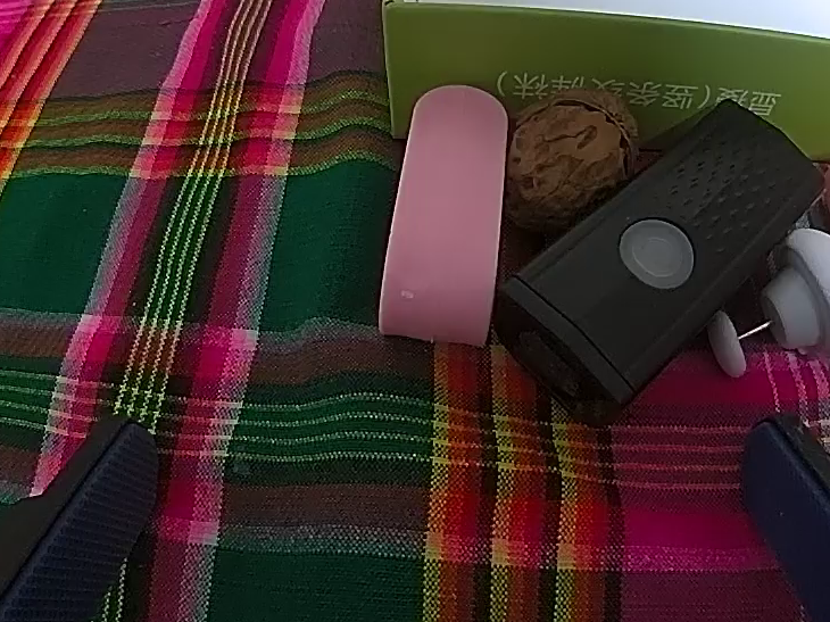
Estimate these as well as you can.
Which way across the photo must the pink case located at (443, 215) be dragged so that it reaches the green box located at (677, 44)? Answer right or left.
Right
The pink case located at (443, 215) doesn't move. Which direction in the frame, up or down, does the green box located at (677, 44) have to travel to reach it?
Down
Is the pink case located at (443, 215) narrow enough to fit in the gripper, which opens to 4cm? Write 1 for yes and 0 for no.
1
